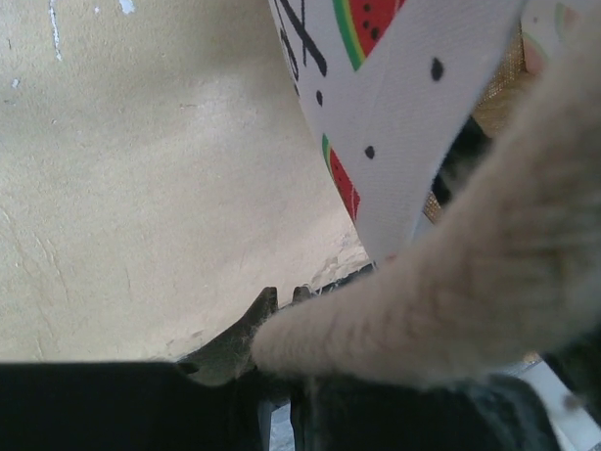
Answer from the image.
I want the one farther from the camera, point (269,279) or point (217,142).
Point (269,279)

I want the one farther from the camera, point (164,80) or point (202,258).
Point (202,258)

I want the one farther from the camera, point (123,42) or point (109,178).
Point (109,178)

